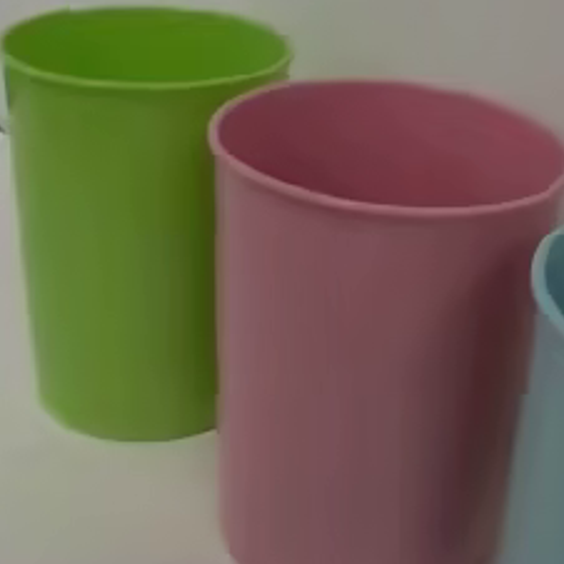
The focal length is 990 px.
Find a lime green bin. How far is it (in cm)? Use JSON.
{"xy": [111, 138], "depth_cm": 49.5}
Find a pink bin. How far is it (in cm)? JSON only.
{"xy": [375, 315], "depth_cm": 39.6}
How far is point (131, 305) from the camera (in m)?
0.544
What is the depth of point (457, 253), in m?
0.383
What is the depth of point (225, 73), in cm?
61.2
